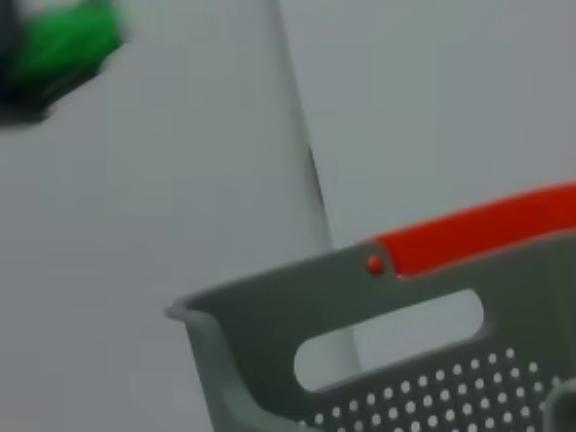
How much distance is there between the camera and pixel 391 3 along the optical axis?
84.1cm

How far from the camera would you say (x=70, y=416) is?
2.918 feet

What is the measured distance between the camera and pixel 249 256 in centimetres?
95.0

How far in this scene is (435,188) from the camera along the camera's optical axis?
848 millimetres

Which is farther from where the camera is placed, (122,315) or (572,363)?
(122,315)

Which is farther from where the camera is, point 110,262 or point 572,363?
point 110,262

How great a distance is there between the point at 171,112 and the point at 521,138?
0.899 ft

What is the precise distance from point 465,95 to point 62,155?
0.288 m

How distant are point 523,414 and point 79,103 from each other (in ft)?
1.287

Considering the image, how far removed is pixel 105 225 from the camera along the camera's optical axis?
89.8 cm

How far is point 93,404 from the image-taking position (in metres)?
0.897

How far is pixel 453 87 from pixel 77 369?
0.332 metres

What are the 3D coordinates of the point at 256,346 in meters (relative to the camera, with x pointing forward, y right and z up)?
(0.603, -0.015, -0.063)

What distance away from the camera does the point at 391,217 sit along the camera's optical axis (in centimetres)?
89.9

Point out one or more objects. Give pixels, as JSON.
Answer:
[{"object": "small green block", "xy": [70, 31]}]

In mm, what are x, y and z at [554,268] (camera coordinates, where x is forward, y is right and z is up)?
(669, 138, -27)

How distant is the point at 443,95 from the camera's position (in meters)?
0.819
